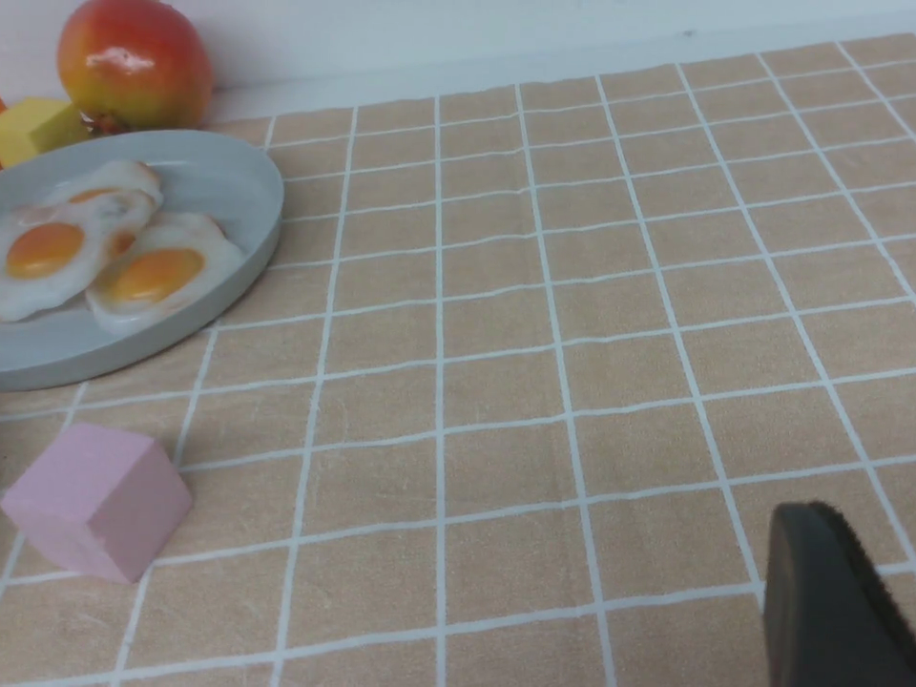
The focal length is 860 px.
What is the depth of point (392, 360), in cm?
34.7
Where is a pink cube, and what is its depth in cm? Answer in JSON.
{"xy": [96, 504], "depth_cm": 26.2}
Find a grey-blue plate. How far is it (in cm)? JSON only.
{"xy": [45, 351], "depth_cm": 36.7}
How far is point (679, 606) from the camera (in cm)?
25.8
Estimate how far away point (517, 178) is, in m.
0.44
